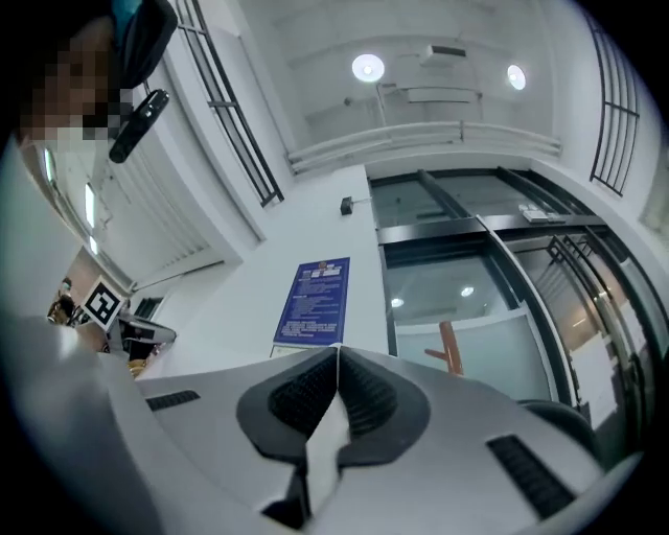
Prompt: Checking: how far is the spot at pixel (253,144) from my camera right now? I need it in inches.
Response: 60.3 in

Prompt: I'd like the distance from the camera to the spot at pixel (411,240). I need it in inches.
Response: 45.4 in

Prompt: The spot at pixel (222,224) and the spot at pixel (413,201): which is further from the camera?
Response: the spot at pixel (413,201)

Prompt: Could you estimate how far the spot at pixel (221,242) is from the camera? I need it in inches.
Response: 42.1 in

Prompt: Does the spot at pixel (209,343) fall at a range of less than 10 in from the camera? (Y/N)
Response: N

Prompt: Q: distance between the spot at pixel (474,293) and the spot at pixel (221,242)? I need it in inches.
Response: 74.0 in

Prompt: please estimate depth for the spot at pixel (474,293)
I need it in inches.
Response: 34.1 in

